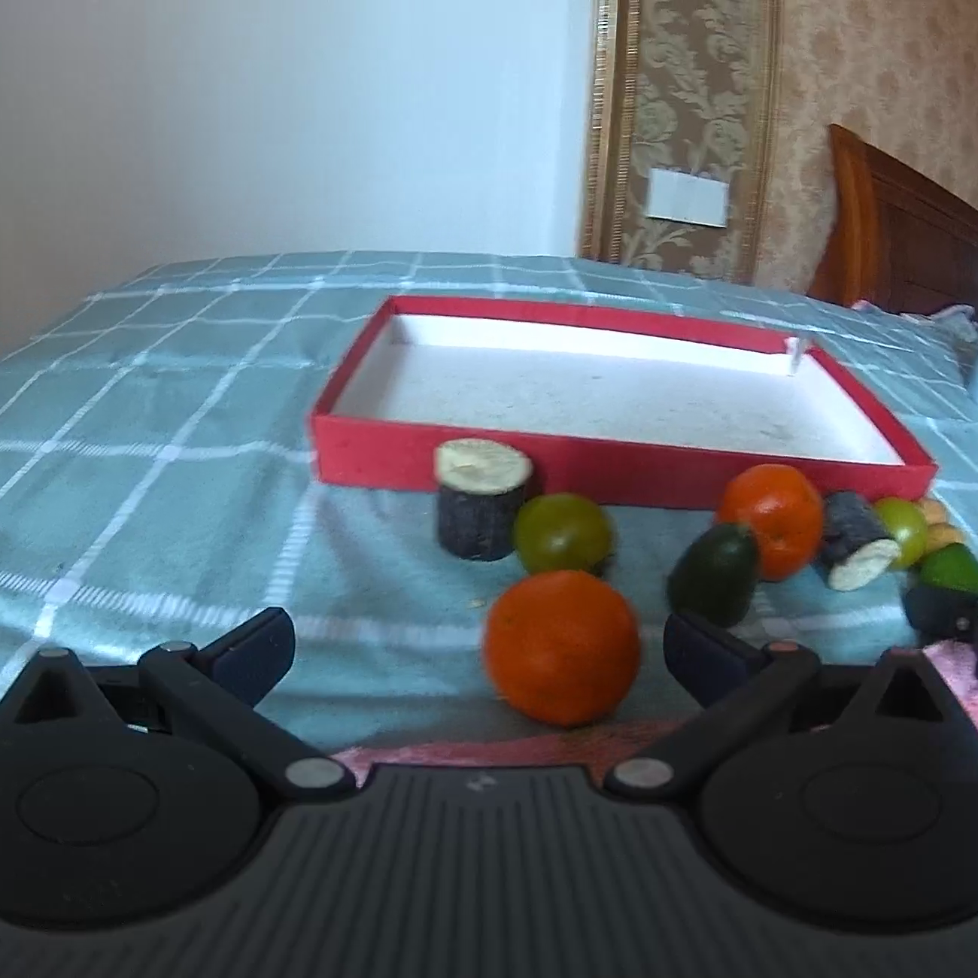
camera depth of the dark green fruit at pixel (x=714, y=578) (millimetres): 168
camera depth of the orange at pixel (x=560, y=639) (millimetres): 129
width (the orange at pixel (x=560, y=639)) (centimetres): 4
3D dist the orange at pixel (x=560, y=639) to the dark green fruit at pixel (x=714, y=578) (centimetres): 7
